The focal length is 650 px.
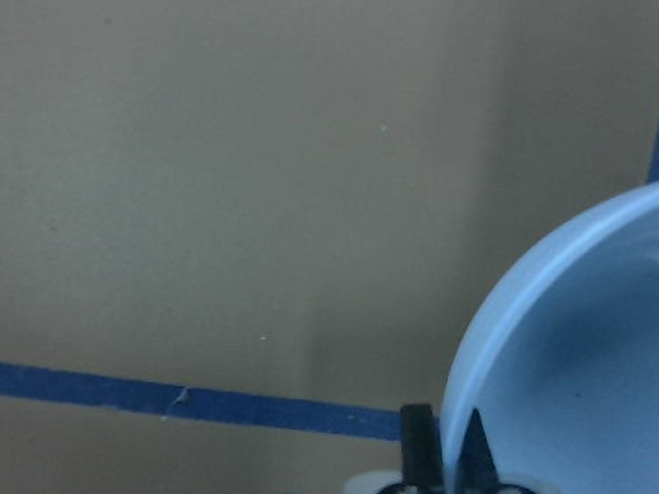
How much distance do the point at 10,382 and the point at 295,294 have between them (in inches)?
3.53

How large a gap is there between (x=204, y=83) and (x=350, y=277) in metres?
0.075

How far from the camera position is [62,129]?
0.648ft

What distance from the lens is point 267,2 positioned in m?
0.198

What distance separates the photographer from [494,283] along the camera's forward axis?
0.213m

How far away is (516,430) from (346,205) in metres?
0.086

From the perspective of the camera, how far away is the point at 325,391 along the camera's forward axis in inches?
8.35

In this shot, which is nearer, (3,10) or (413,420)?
(413,420)

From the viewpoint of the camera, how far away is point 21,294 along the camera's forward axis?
20.1 cm

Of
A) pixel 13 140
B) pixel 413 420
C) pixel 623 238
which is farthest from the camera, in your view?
pixel 13 140

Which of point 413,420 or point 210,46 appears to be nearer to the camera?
point 413,420

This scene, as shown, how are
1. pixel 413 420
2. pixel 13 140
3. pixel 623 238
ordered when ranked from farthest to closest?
pixel 13 140 → pixel 623 238 → pixel 413 420

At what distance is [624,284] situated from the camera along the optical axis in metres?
0.185

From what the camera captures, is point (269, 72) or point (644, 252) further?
point (269, 72)

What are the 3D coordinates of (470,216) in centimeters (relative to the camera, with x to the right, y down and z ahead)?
(4.6, -1.0, 21.0)

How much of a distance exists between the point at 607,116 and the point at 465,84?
5.0 centimetres

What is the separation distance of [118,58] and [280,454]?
0.435 feet

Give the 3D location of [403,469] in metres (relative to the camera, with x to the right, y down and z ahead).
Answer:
(0.015, 0.045, 0.132)

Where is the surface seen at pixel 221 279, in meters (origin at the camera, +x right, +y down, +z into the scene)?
(-0.033, 0.010, 0.206)

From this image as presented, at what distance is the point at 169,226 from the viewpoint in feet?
0.665

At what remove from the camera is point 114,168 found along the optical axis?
200 mm

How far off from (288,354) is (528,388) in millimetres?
75

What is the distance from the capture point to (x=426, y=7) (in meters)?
0.202
